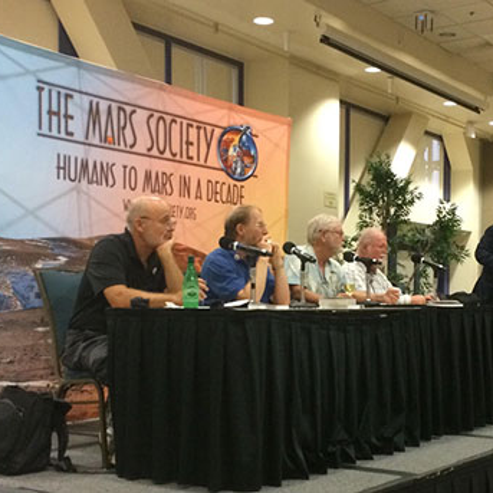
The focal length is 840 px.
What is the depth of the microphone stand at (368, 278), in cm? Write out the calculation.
Edge pixels: (369, 259), (374, 302)
Real size parallel to the image plane ~ 22.2 cm
Size in pixels = sqrt((374 - 369)**2 + (302 - 259)**2) = 43 px
Distance from the camera = focal length * real size / size in pixels = 840 * 22.2 / 43 = 433.7 cm
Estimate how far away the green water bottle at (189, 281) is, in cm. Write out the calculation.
Edge pixels: (190, 255), (190, 308)
Real size parallel to the image plane ~ 19.7 cm
Size in pixels = 308 - 255 = 53 px
Distance from the camera = focal length * real size / size in pixels = 840 * 19.7 / 53 = 312.2 cm
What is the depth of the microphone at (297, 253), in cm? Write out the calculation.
Edge pixels: (284, 242), (314, 262)
Real size parallel to the image plane ~ 16.0 cm
Size in pixels = sqrt((314 - 284)**2 + (262 - 242)**2) = 36 px
Distance from the camera = focal length * real size / size in pixels = 840 * 16.0 / 36 = 373.3 cm
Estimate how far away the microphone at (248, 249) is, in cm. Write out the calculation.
Edge pixels: (218, 241), (271, 256)
Real size parallel to the image plane ~ 21.7 cm
Size in pixels = sqrt((271 - 218)**2 + (256 - 241)**2) = 55 px
Distance from the camera = focal length * real size / size in pixels = 840 * 21.7 / 55 = 331.4 cm
